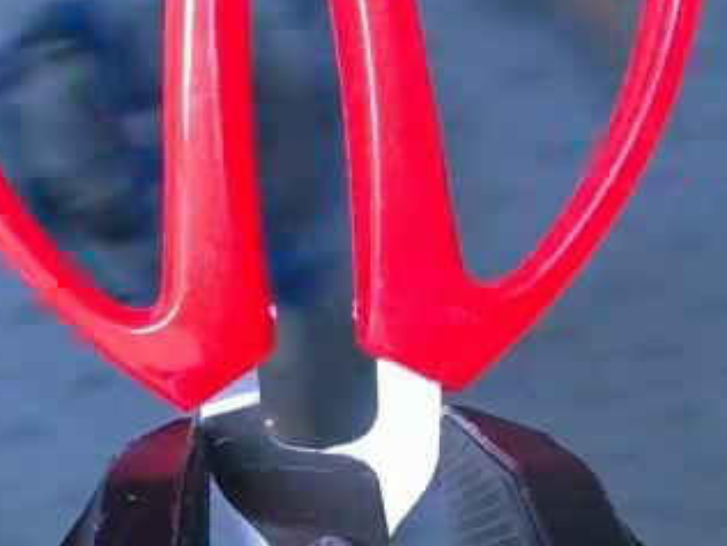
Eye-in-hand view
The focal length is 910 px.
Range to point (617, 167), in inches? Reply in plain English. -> From the lens, point (617, 167) is about 4.3in away.
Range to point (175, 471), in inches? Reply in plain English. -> From the lens, point (175, 471) is about 3.2in away.
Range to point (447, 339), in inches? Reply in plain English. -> From the lens, point (447, 339) is about 3.8in away.
